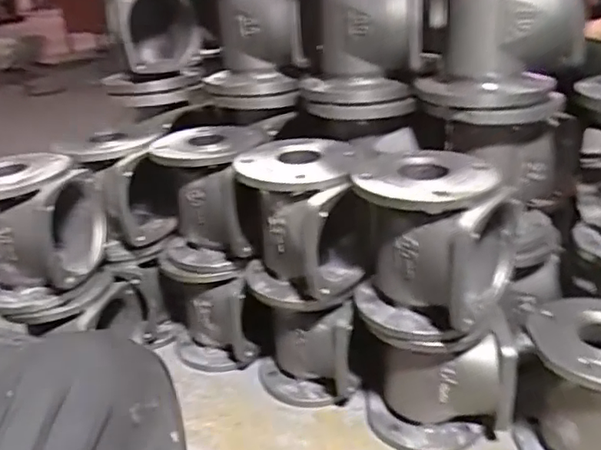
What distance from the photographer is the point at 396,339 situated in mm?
749

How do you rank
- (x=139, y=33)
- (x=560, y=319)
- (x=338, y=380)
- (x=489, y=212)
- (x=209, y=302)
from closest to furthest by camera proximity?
(x=489, y=212)
(x=560, y=319)
(x=338, y=380)
(x=209, y=302)
(x=139, y=33)

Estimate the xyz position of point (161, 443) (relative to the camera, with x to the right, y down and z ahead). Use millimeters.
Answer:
(-82, 129, 339)

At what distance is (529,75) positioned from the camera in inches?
31.63

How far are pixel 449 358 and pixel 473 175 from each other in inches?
9.96

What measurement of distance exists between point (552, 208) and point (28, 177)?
2.818 ft

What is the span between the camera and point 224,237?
903 mm

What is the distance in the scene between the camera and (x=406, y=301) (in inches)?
29.02

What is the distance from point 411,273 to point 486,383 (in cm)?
19.1

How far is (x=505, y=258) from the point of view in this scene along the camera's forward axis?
0.752 metres

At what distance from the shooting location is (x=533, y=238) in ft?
2.835

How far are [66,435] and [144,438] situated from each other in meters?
0.044

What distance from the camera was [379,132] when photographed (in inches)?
34.94

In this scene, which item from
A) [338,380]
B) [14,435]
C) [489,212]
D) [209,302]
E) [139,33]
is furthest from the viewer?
[139,33]

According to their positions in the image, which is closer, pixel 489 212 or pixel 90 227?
pixel 489 212

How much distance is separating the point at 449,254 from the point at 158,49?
795 mm

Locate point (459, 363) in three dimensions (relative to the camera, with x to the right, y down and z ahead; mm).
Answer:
(213, 185, 766)

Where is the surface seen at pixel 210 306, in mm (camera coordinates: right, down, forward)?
(-154, 138, 977)

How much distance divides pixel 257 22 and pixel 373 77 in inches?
8.25

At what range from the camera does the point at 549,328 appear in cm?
74.7

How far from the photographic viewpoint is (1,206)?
805mm

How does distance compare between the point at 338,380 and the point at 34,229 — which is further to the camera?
the point at 338,380

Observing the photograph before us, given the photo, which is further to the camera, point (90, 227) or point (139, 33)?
point (139, 33)
